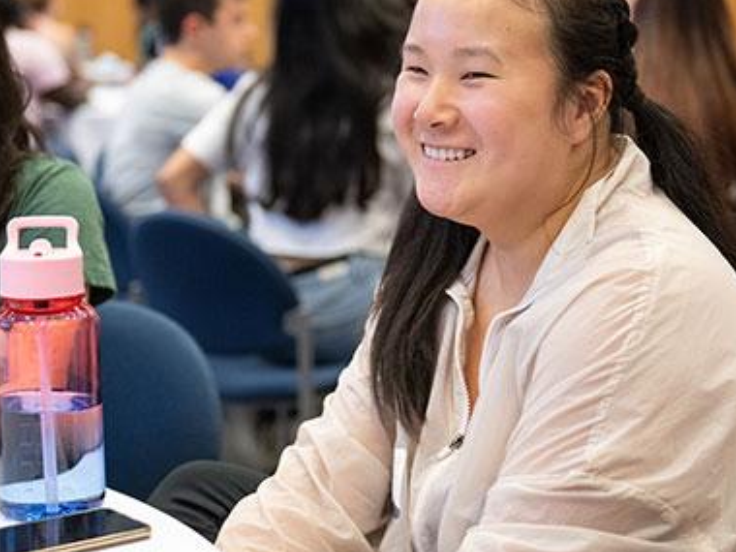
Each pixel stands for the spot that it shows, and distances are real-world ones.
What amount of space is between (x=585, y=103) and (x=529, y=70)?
3.8 inches

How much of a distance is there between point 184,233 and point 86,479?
204 cm

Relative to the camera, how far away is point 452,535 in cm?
215

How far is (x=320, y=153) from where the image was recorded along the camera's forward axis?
4605mm

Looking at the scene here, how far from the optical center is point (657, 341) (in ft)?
6.38

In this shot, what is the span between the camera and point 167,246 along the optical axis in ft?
13.6

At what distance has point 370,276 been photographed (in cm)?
458

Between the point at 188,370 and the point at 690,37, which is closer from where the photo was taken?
the point at 188,370

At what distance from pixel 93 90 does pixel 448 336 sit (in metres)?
7.43

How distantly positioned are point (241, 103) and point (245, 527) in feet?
8.80

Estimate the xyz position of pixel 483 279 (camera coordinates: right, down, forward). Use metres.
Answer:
(0.16, 0.01, 2.30)

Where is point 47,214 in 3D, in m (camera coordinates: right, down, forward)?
(-0.53, -0.10, 2.70)

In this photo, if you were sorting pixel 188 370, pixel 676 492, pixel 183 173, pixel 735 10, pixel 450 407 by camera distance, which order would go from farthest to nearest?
pixel 735 10
pixel 183 173
pixel 188 370
pixel 450 407
pixel 676 492

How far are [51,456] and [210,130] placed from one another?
3.07 metres

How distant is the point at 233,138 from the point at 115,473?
2.26 m

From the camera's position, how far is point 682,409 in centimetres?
192

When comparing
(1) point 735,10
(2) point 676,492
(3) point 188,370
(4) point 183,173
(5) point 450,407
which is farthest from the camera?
(1) point 735,10

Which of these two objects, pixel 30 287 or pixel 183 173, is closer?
pixel 30 287

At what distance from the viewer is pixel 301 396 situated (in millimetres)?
4231

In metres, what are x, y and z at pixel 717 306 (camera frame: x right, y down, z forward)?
(0.42, 0.04, 1.98)

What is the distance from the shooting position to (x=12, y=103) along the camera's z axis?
282cm

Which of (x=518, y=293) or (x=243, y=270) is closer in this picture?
(x=518, y=293)

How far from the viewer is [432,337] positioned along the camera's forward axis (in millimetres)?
2304
